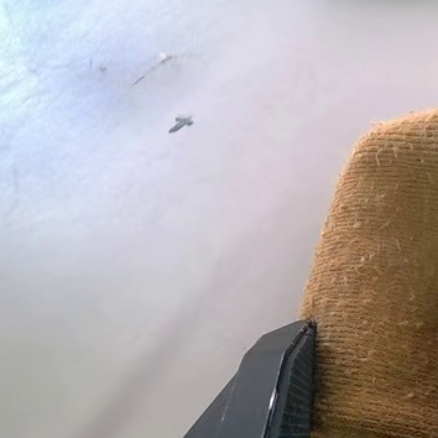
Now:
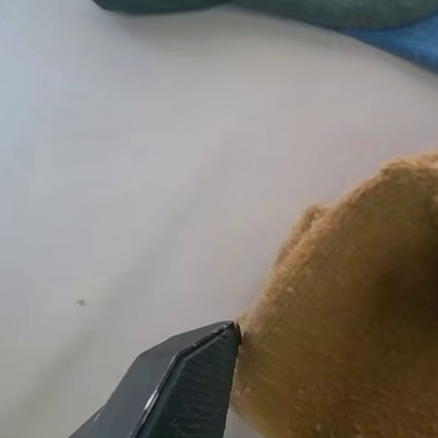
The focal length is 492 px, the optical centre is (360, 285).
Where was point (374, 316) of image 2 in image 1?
moved
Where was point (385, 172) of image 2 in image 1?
moved
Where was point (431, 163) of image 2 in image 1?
moved
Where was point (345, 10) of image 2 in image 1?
out of view
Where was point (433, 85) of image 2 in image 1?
out of view
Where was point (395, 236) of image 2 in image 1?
moved
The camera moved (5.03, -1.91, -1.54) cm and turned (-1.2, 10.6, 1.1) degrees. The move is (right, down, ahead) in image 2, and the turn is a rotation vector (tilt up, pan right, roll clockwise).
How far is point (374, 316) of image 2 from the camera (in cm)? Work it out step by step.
In image 1: it moved, so can't triangulate
Estimated depth ≈ 9.9 cm
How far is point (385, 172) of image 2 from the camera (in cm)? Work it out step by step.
In image 1: it moved, so can't triangulate
Estimated depth ≈ 9.3 cm
